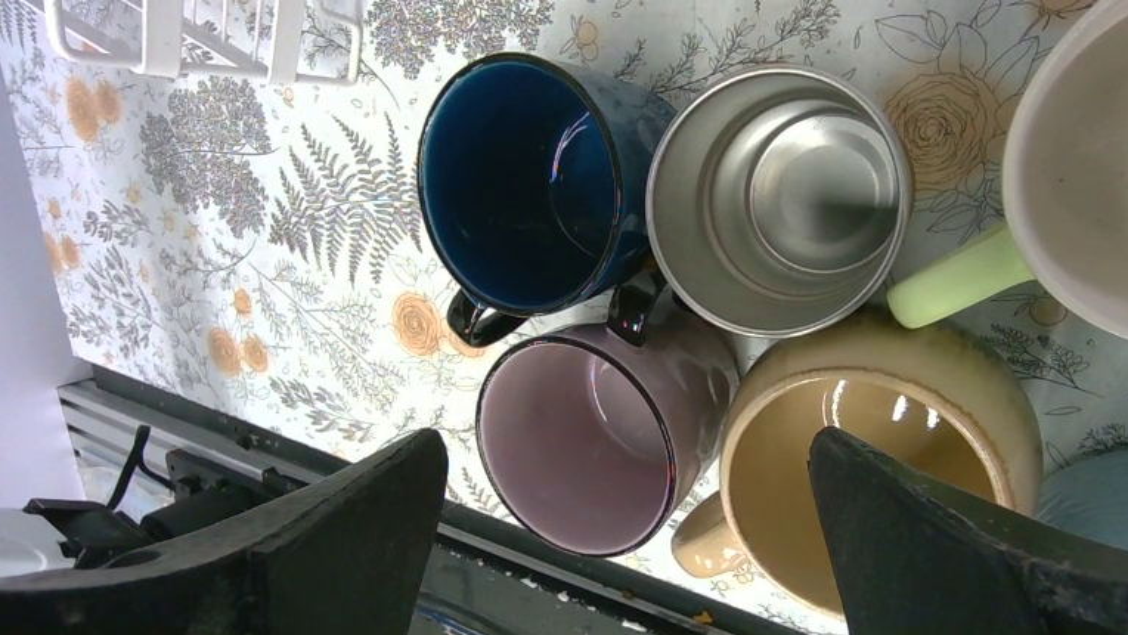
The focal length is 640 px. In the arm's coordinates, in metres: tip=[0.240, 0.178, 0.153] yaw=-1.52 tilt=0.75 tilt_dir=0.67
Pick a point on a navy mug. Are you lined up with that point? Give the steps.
Navy mug: pixel (544, 132)
Spot straight below the gripper: (753, 349)
Error right in the image ≈ -0.108 m
Error up in the image ≈ 0.078 m
Image right, in the arm's axes = (cos(yaw), sin(yaw)) = (cos(-1.52), sin(-1.52)) = (0.051, -0.999)
Image up, in the arm's axes = (-sin(yaw), cos(yaw)) = (0.999, 0.051)
Move = error right × image right + error up × image up = -0.108 × (0.051, -0.999) + 0.078 × (0.999, 0.051) = (0.072, 0.112) m
Target = tip + move = (0.240, 0.178) + (0.072, 0.112) = (0.312, 0.290) m
Distance to move = √(0.072² + 0.112²) = 0.133 m
Lined up (within 0.02 m)? 0.133 ≥ 0.02, so no
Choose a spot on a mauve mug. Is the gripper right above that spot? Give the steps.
Mauve mug: pixel (600, 409)
Spot straight below the gripper: (753, 349)
Error right in the image ≈ -0.088 m
Error up in the image ≈ -0.051 m
Image right, in the arm's axes = (cos(yaw), sin(yaw)) = (cos(-1.52), sin(-1.52)) = (0.051, -0.999)
Image up, in the arm's axes = (-sin(yaw), cos(yaw)) = (0.999, 0.051)
Move = error right × image right + error up × image up = -0.088 × (0.051, -0.999) + (-0.051) × (0.999, 0.051) = (-0.055, 0.085) m
Target = tip + move = (0.240, 0.178) + (-0.055, 0.085) = (0.185, 0.263) m
Distance to move = √((-0.055)² + 0.085²) = 0.101 m
Lined up (within 0.02 m)? 0.101 ≥ 0.02, so no
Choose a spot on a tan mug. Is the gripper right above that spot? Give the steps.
Tan mug: pixel (913, 387)
Spot straight below the gripper: (753, 349)
Error right in the image ≈ 0.055 m
Error up in the image ≈ 0.003 m
Image right, in the arm's axes = (cos(yaw), sin(yaw)) = (cos(-1.52), sin(-1.52)) = (0.051, -0.999)
Image up, in the arm's axes = (-sin(yaw), cos(yaw)) = (0.999, 0.051)
Move = error right × image right + error up × image up = 0.055 × (0.051, -0.999) + 0.003 × (0.999, 0.051) = (0.006, -0.055) m
Target = tip + move = (0.240, 0.178) + (0.006, -0.055) = (0.246, 0.123) m
Distance to move = √(0.006² + (-0.055)²) = 0.055 m
Lined up (within 0.02 m)? 0.055 ≥ 0.02, so no
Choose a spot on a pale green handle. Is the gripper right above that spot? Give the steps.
Pale green handle: pixel (982, 266)
Spot straight below the gripper: (753, 349)
Error right in the image ≈ 0.068 m
Error up in the image ≈ 0.037 m
Image right, in the arm's axes = (cos(yaw), sin(yaw)) = (cos(-1.52), sin(-1.52)) = (0.051, -0.999)
Image up, in the arm's axes = (-sin(yaw), cos(yaw)) = (0.999, 0.051)
Move = error right × image right + error up × image up = 0.068 × (0.051, -0.999) + 0.037 × (0.999, 0.051) = (0.040, -0.066) m
Target = tip + move = (0.240, 0.178) + (0.040, -0.066) = (0.280, 0.112) m
Distance to move = √(0.040² + (-0.066)²) = 0.077 m
Lined up (within 0.02 m)? 0.077 ≥ 0.02, so no
